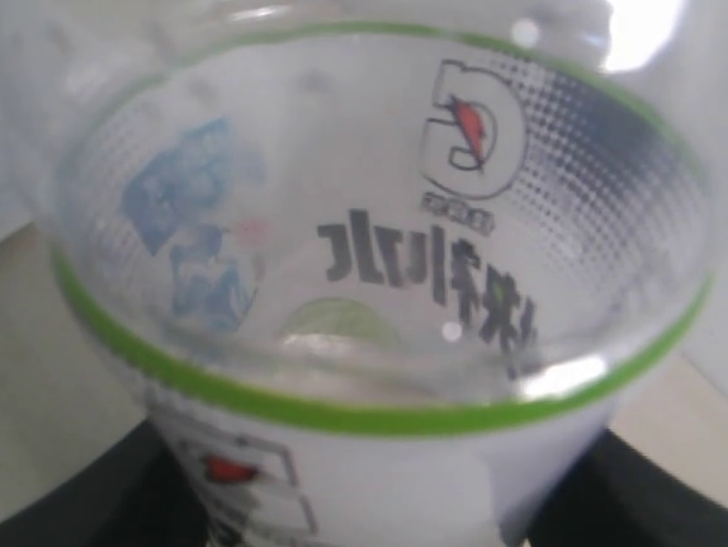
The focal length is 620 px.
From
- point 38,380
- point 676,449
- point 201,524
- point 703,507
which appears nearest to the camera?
point 703,507

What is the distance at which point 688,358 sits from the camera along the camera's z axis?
40.6 centimetres

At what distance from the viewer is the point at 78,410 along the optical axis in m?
0.181

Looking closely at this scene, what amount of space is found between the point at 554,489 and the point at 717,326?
0.339 meters

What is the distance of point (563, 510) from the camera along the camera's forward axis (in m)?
0.096

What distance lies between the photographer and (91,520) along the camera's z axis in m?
0.074

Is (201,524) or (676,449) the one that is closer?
(201,524)

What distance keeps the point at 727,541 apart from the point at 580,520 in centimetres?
2.3

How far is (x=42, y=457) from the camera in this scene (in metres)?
0.168

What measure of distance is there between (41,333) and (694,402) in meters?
0.360

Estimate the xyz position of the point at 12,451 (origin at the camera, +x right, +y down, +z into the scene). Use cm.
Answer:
(-9.1, 4.6, 16.5)

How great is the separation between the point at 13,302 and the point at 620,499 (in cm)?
17.7

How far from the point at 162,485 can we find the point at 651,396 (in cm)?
33.7

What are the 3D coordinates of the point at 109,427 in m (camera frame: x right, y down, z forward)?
(-0.073, 0.044, 0.182)

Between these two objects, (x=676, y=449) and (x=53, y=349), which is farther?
(x=676, y=449)

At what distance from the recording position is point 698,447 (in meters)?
0.355

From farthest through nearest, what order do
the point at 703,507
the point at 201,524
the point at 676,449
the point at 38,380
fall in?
the point at 676,449, the point at 38,380, the point at 201,524, the point at 703,507

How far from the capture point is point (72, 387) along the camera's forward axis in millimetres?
184

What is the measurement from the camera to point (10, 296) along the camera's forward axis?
19.1 cm

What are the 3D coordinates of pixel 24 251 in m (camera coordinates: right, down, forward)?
(-0.109, -0.007, 0.202)

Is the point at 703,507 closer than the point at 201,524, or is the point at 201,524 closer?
the point at 703,507

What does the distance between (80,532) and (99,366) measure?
5.15 inches

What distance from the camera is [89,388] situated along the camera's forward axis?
0.186m
